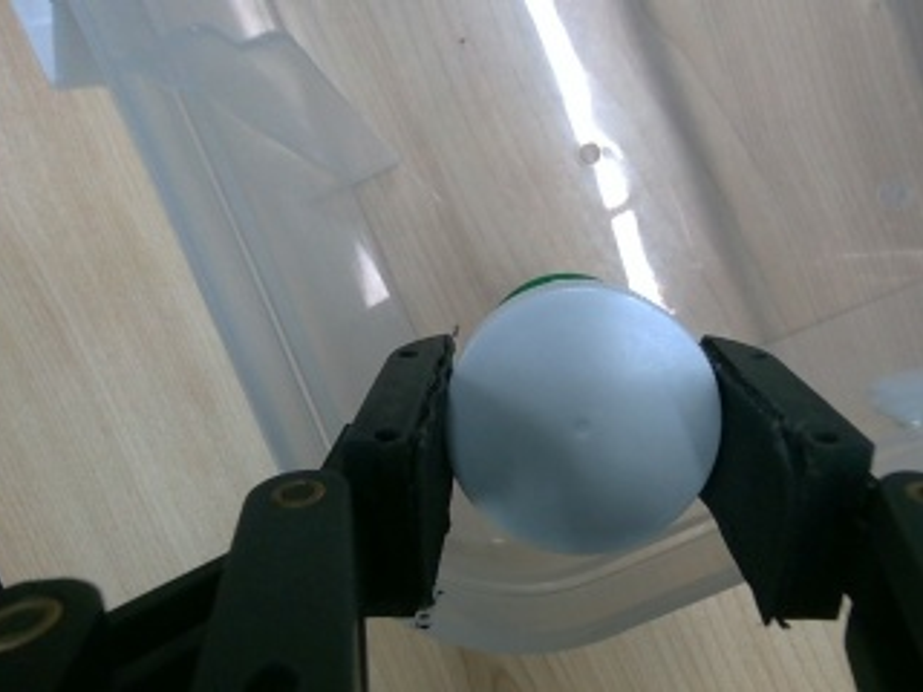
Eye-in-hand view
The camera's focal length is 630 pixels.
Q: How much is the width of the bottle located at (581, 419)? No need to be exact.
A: From the image, the width of the bottle located at (581, 419) is estimated at 4 centimetres.
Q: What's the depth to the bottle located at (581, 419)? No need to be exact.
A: Looking through the camera, the bottle located at (581, 419) is about 9 centimetres away.
